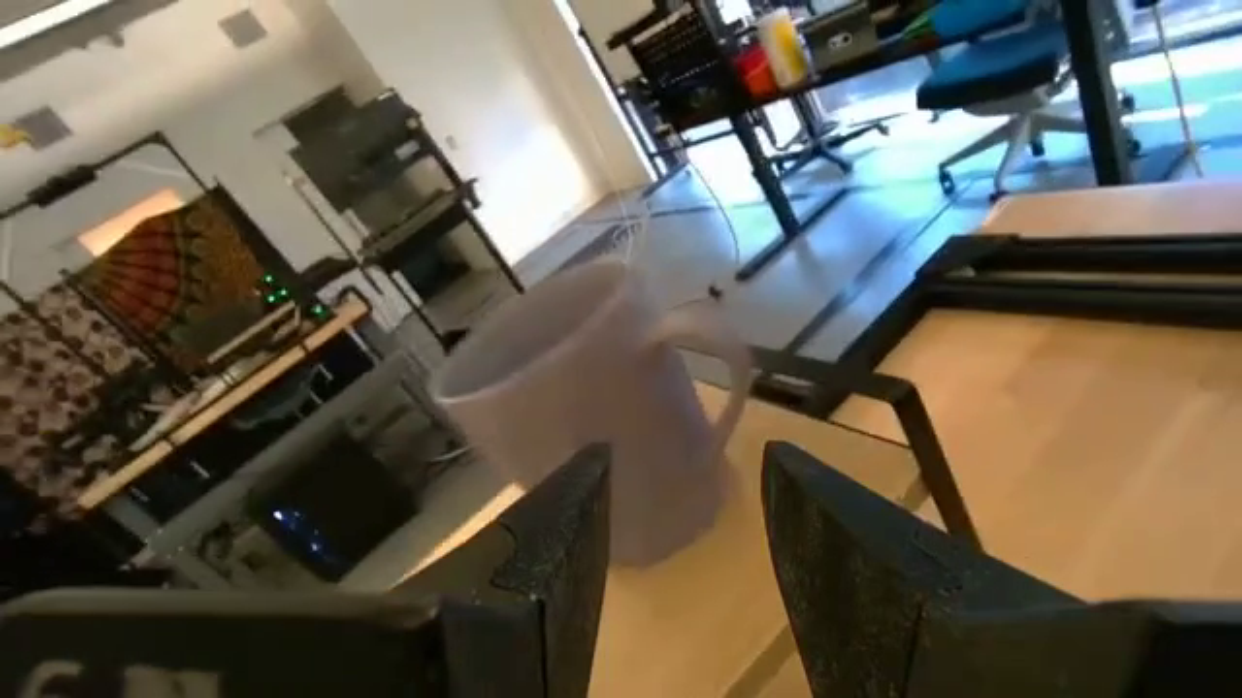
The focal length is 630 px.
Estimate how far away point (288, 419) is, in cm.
292.2
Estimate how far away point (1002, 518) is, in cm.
34.3
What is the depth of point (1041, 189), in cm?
204.0
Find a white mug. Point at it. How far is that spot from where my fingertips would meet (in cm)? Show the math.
Where the fingertips would meet: pixel (684, 464), depth ≈ 11.0 cm
White mug: pixel (563, 379), depth ≈ 19.9 cm
Ahead = object depth − fingertip depth = 19.9 − 11.0 = 8.9 cm
Right of the fingertips ≈ -3.0 cm
Down from the fingertips ≈ -1.1 cm
Straight-line distance = √(ahead² + right² + down²) = √(8.9² + (-3.0)² + (-1.1)²) = 9.5 cm
